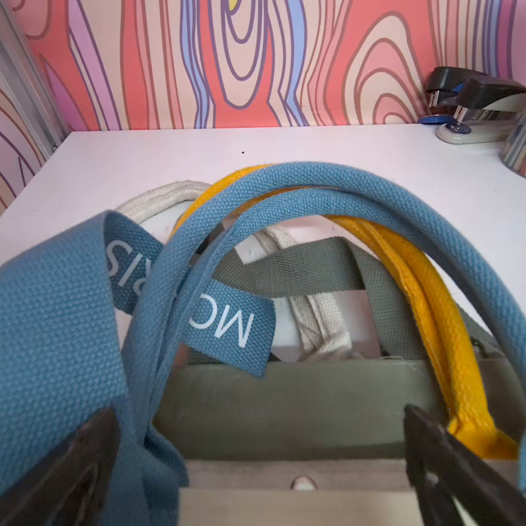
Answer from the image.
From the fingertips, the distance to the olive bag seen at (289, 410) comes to five centimetres.
